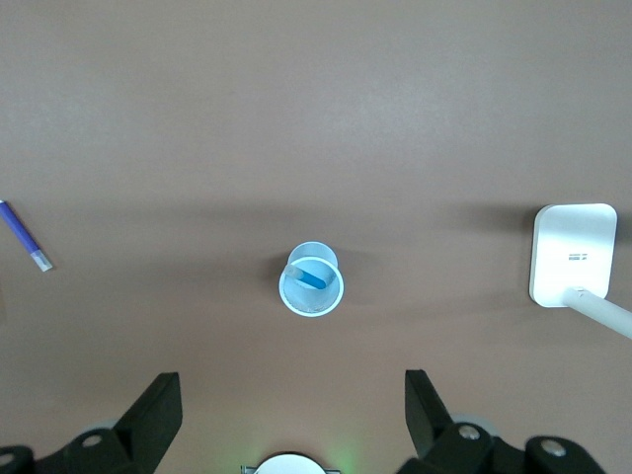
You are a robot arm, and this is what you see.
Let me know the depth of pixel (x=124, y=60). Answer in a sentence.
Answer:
The photo places pixel (x=124, y=60) at a depth of 56.9 centimetres.
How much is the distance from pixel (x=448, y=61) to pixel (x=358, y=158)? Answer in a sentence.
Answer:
Pixel (x=448, y=61) and pixel (x=358, y=158) are 19.0 centimetres apart.
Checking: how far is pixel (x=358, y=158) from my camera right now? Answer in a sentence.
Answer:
From where the picture was taken, pixel (x=358, y=158) is about 59.1 centimetres away.
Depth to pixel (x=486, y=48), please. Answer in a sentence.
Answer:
The camera is separated from pixel (x=486, y=48) by 55.1 centimetres.
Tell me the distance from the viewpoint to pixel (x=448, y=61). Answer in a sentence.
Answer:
The z-distance from the camera to pixel (x=448, y=61) is 55.6 centimetres.
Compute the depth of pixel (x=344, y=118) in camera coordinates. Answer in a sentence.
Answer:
From where the picture was taken, pixel (x=344, y=118) is about 57.8 centimetres away.
